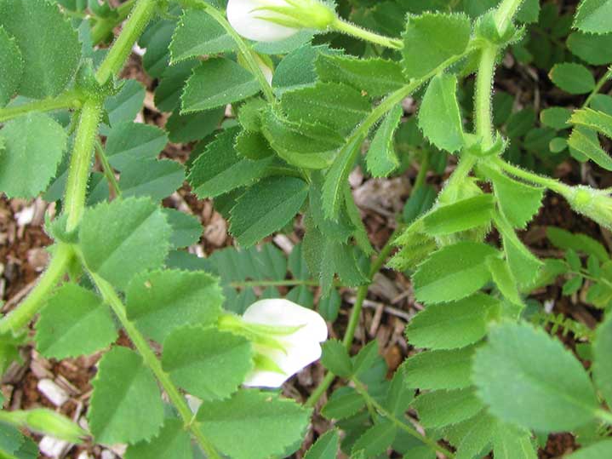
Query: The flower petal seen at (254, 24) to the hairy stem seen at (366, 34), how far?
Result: 1.3 centimeters.
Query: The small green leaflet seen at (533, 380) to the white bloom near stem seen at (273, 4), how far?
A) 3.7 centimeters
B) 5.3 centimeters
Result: B) 5.3 centimeters
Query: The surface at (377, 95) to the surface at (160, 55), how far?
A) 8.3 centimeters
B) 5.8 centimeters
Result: B) 5.8 centimeters
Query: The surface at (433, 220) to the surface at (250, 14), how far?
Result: 3.1 centimeters.
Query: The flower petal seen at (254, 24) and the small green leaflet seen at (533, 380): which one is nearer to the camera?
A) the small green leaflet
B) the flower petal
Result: A) the small green leaflet
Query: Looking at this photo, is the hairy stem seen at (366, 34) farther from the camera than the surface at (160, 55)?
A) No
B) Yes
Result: A) No
